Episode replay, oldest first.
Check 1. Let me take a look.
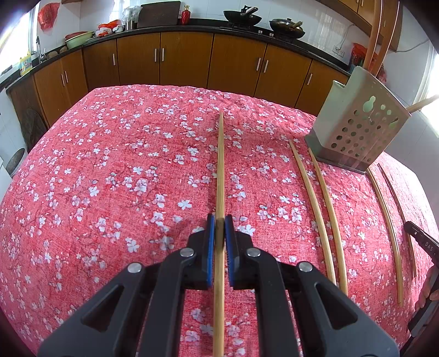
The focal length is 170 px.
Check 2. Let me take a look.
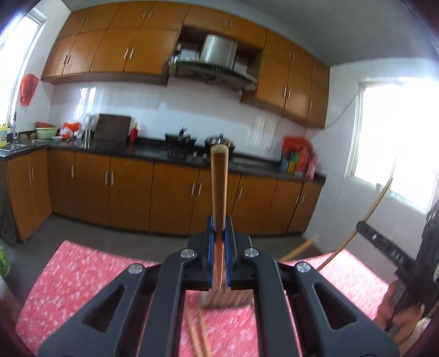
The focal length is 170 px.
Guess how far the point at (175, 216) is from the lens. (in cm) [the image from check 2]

The point at (175, 216) lies at roughly 146.7 centimeters from the camera.

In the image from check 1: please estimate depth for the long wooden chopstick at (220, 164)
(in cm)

From where the picture was taken, the long wooden chopstick at (220, 164) is about 16.8 centimeters away.

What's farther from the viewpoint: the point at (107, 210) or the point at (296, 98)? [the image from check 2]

Of the point at (107, 210) and the point at (296, 98), the more remote from the camera is the point at (296, 98).

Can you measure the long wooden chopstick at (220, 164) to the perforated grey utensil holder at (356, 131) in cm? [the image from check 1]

distance from the long wooden chopstick at (220, 164) to the perforated grey utensil holder at (356, 131) is roughly 18.6 centimeters

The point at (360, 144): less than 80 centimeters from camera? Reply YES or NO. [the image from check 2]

NO.

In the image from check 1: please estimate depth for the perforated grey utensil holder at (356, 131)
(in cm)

Along the camera's viewing axis, the perforated grey utensil holder at (356, 131) is 16.0 centimeters out.

